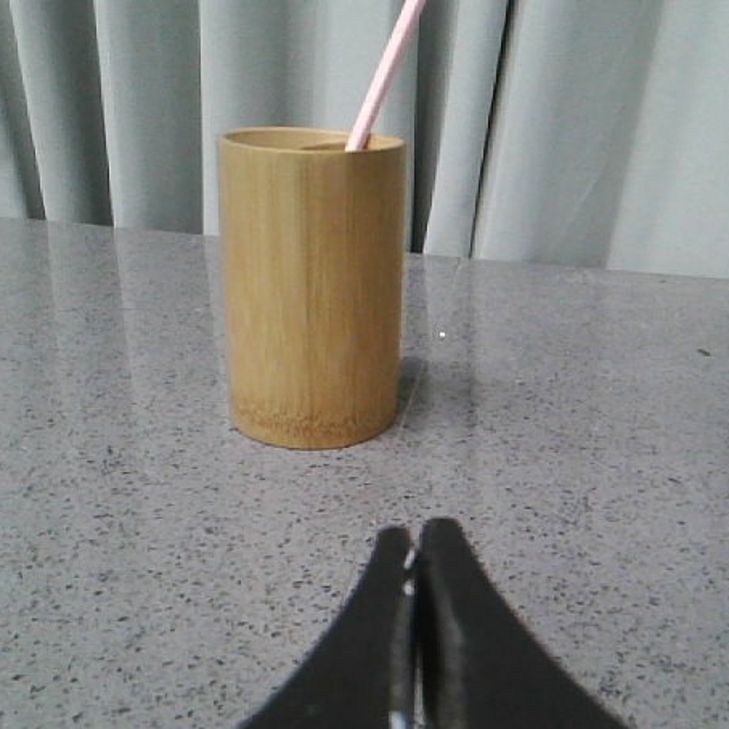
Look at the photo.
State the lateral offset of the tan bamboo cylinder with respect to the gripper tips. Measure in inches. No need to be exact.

2 inches left

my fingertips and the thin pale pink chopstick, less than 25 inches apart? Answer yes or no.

yes

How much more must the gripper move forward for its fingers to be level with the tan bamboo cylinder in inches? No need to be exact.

8 inches

